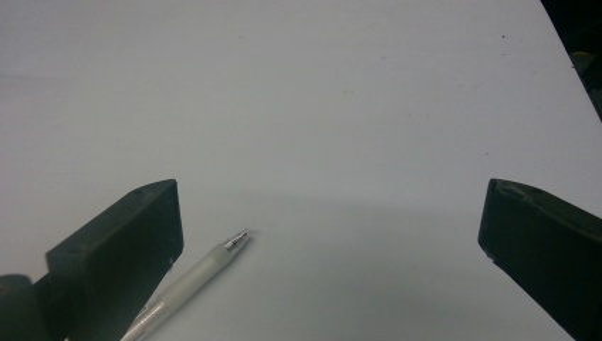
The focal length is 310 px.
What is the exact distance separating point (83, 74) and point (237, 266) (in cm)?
25.9

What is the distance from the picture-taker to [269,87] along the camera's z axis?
250mm

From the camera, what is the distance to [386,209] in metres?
0.18

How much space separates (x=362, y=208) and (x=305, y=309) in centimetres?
6.3

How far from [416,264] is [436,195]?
0.145ft

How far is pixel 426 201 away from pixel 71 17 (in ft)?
1.46

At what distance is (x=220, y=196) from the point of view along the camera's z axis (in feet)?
0.64

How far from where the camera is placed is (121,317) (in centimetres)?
6.3

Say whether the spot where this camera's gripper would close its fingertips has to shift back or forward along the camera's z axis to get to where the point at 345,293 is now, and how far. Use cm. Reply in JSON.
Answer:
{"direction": "forward", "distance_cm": 4.0}

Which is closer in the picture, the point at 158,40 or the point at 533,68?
the point at 533,68

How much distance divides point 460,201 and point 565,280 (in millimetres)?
115

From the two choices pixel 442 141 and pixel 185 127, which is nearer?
pixel 442 141

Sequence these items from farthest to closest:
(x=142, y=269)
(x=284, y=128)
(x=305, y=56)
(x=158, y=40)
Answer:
(x=158, y=40) → (x=305, y=56) → (x=284, y=128) → (x=142, y=269)

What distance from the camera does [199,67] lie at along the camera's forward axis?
0.28m

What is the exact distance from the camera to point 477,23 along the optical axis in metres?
0.27

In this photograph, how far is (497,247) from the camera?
83 millimetres

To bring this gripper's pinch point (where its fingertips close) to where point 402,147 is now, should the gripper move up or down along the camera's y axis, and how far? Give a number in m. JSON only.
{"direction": "up", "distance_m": 0.021}

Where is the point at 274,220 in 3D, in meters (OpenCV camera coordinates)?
(-0.015, 0.030, 0.180)

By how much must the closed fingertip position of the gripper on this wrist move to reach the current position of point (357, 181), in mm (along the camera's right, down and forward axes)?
(26, 0, 77)

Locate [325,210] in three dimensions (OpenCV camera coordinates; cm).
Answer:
(1.5, 2.4, 18.0)

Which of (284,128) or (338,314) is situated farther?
(284,128)

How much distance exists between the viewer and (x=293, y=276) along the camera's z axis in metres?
0.16

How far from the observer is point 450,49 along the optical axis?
25.1 cm

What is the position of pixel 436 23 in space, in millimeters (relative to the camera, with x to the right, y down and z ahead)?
(122, -131, 274)

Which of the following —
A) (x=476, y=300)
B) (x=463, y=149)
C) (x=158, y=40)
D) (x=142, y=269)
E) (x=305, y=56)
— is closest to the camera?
(x=142, y=269)

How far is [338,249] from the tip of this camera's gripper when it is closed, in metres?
0.07

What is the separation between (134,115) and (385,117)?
19.8 centimetres
